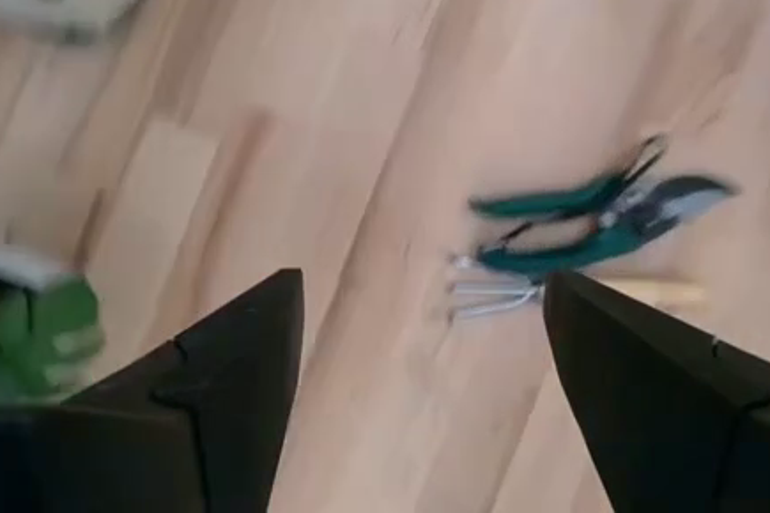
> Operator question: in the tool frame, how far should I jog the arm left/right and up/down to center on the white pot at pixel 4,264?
It's 0.188m to the left and 0.066m down.
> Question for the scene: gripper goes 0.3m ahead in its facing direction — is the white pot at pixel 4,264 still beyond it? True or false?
False.
